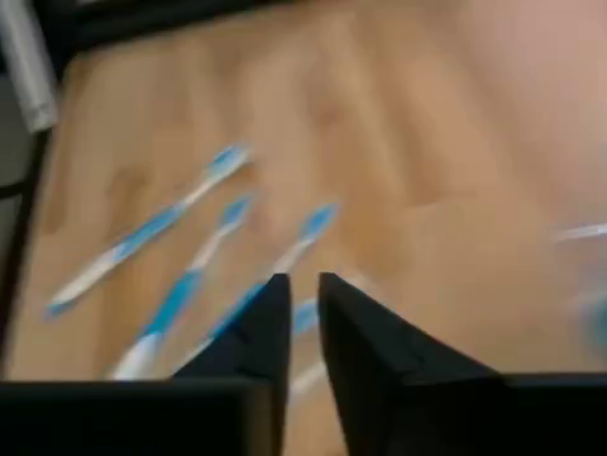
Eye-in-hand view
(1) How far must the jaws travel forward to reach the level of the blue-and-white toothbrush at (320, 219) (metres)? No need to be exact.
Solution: 0.18 metres.
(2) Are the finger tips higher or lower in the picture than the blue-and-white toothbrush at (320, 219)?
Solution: Lower.
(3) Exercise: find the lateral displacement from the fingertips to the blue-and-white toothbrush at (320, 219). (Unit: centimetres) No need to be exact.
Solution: Right 2 centimetres.
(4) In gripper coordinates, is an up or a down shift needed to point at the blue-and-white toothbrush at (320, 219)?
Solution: Down.
